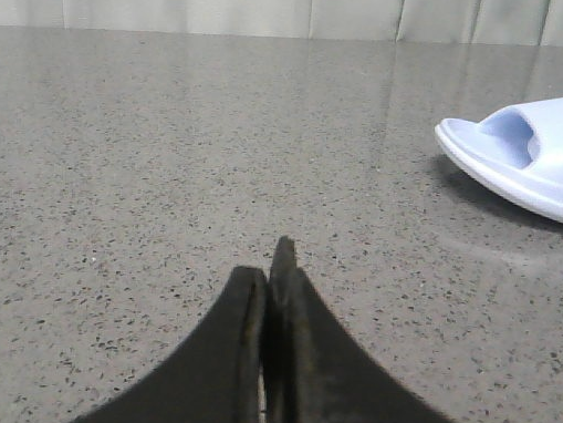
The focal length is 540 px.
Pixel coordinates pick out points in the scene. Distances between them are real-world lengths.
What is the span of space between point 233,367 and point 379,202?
0.26m

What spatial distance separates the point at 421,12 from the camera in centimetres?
70.2

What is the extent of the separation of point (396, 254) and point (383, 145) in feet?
0.47

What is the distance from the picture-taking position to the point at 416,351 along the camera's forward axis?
217 millimetres

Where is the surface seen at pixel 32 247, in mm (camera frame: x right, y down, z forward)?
(-121, 17, 265)

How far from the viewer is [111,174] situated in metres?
0.34

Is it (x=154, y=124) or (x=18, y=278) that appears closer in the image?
(x=18, y=278)

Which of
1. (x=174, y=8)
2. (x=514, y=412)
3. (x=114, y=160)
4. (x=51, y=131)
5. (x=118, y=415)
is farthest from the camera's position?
(x=174, y=8)

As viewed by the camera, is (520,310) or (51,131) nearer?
(520,310)

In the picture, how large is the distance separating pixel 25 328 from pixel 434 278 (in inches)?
6.99

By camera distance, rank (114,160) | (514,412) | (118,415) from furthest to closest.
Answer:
(114,160)
(514,412)
(118,415)

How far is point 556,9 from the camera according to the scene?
2.340 feet

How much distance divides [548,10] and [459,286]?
2.032ft

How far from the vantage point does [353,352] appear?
3.18 inches

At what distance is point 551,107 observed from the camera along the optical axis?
13.07 inches

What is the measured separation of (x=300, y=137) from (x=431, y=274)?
0.18 meters

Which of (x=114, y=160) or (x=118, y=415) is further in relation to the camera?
(x=114, y=160)

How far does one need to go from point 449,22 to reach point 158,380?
0.74 metres

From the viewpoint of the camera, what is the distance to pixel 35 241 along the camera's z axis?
0.27 m

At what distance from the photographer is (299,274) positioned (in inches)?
4.26

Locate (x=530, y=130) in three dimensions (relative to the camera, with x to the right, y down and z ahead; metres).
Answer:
(0.158, -0.052, 0.346)

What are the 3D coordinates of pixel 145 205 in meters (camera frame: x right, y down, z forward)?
(-0.077, -0.003, 0.305)

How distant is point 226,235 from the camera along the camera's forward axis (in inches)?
11.08
